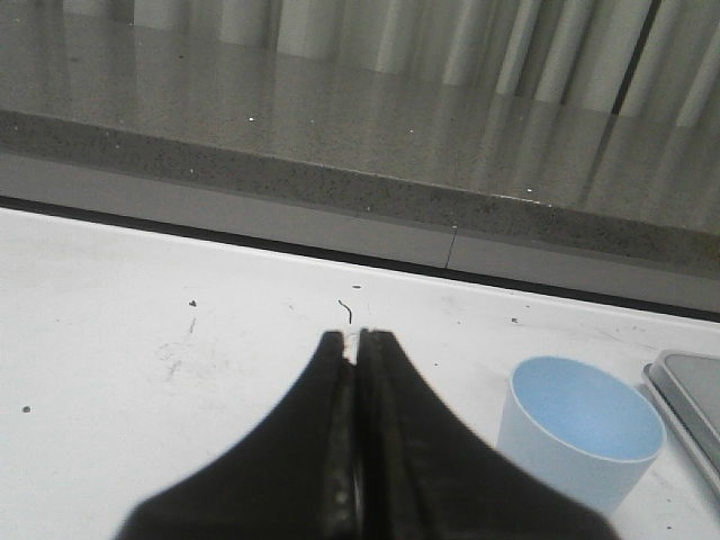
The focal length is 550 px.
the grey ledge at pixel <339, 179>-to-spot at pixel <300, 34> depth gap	547 millimetres.
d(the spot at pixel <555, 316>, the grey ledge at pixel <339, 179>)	242 millimetres.
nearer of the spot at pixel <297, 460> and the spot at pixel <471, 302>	The spot at pixel <297, 460>.
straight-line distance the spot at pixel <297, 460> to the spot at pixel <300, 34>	1084 millimetres.
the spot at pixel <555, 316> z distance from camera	526 millimetres.
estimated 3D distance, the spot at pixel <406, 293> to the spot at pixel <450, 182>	113 millimetres.
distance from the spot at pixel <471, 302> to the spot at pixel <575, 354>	101 millimetres.
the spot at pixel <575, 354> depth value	472 millimetres.
